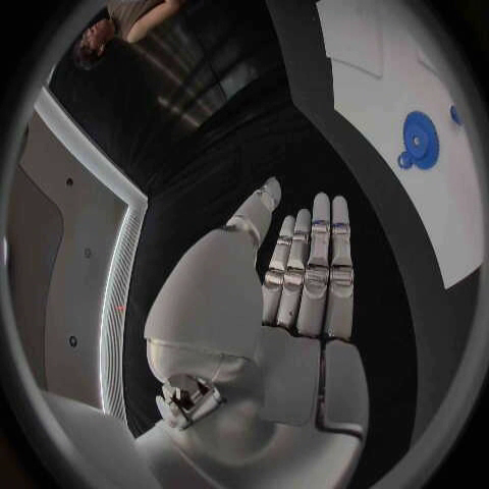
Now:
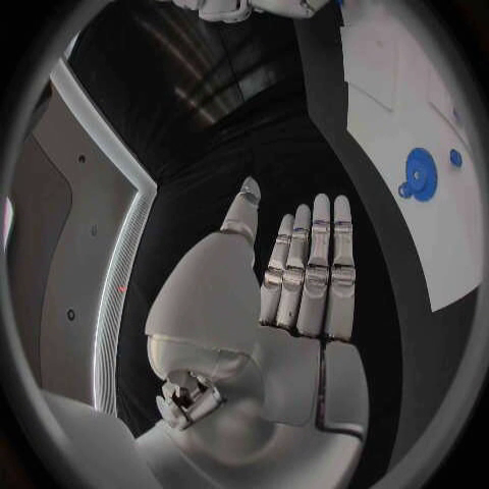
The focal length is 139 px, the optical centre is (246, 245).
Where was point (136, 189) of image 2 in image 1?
[126, 205]
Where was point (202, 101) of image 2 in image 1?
[184, 106]
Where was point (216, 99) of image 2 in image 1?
[199, 102]
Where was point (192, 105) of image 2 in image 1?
[175, 112]
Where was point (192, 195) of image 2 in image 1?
[182, 203]
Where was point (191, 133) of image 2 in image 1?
[176, 141]
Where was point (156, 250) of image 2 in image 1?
[151, 264]
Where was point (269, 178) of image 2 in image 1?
[259, 175]
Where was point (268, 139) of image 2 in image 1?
[254, 135]
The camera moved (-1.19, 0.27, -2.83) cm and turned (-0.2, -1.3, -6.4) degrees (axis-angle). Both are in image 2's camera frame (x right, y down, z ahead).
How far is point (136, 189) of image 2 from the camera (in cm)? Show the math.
In image 1: (126, 205)
Lens distortion: too large to triangulate
Estimated depth ≈ 131.2 cm
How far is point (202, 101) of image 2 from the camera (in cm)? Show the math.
In image 1: (184, 106)
Lens distortion: too large to triangulate
Estimated depth ≈ 94.7 cm
